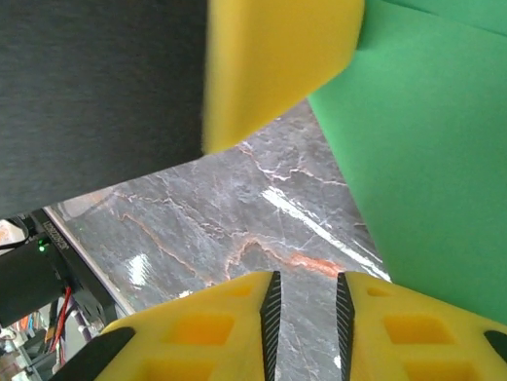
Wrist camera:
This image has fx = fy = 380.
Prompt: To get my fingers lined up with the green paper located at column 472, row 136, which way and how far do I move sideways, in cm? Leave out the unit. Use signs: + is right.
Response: +3.1

